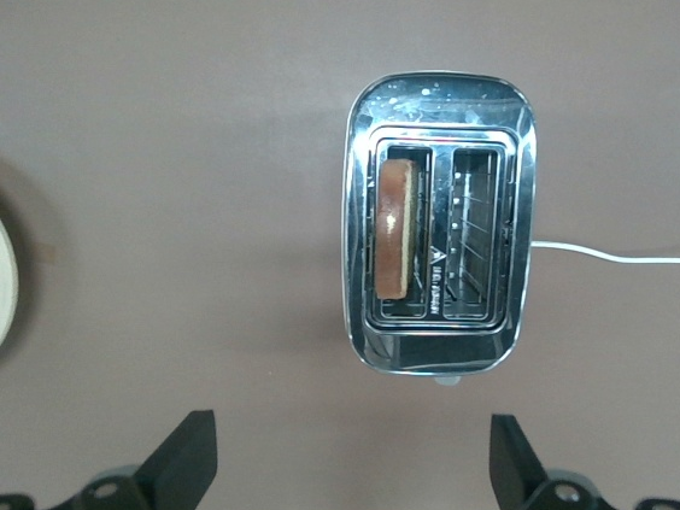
<question>The toaster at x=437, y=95 closer than 18 centimeters to the fingertips? Return a boolean.</question>
<answer>false</answer>
